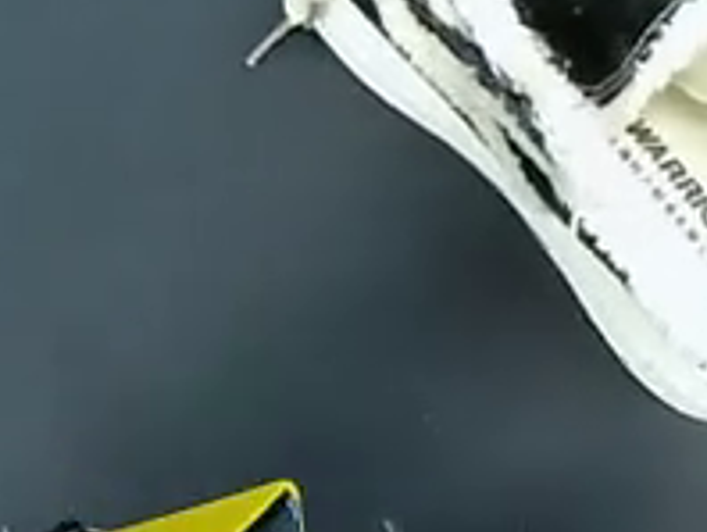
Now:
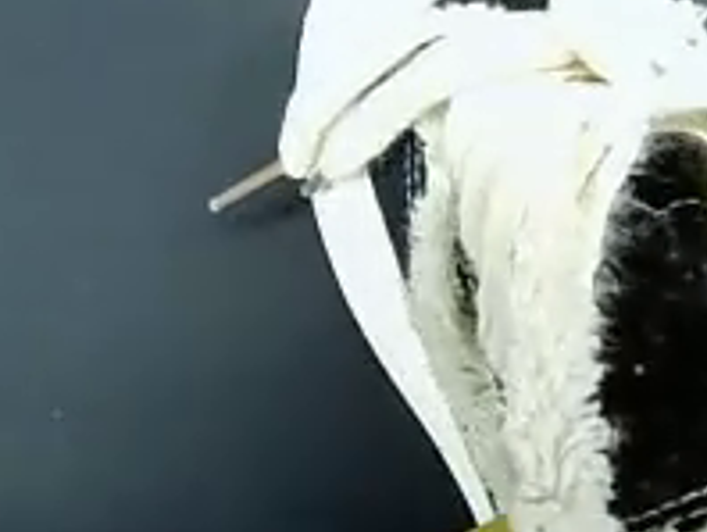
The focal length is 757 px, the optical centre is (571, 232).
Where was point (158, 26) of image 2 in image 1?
out of view
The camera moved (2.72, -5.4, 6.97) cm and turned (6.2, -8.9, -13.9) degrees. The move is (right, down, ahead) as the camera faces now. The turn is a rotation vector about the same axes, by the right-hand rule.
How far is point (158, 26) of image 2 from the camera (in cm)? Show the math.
Same point in image 1: out of view, so can't triangulate
Estimated depth ~ 20.7 cm
